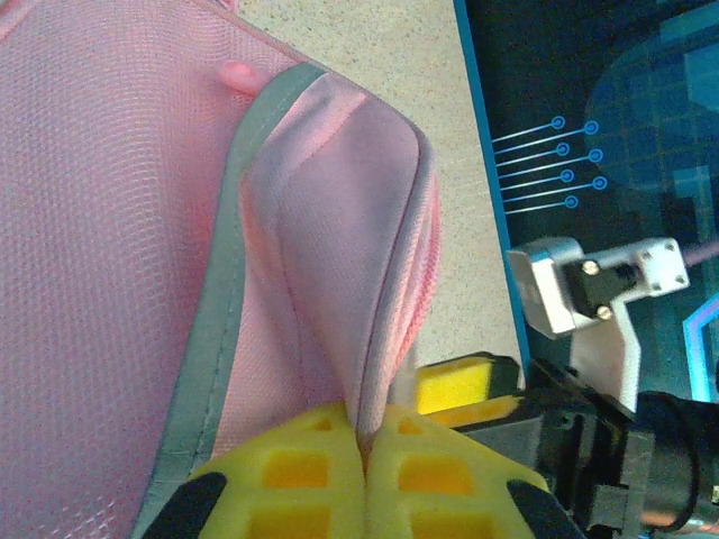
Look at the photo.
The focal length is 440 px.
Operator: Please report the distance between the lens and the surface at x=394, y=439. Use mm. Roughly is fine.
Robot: 74 mm
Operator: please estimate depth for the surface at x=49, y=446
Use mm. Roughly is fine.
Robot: 88 mm
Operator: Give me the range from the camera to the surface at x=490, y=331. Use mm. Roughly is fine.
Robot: 592 mm
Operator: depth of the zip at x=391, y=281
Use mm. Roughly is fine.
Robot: 80 mm
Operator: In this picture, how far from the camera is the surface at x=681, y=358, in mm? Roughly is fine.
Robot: 569 mm
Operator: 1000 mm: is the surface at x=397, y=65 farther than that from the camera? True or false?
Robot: False
